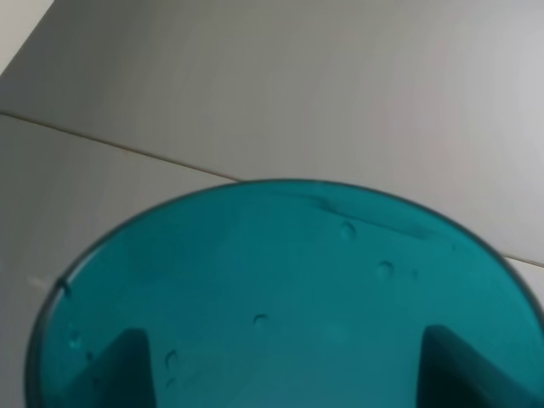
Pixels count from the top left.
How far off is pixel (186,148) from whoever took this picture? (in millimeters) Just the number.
385
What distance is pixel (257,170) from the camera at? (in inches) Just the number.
15.2
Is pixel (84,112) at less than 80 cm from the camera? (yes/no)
yes
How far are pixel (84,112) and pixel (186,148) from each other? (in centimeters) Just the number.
7.8
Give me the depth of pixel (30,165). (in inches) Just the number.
14.2
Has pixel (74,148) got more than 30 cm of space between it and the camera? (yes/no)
yes
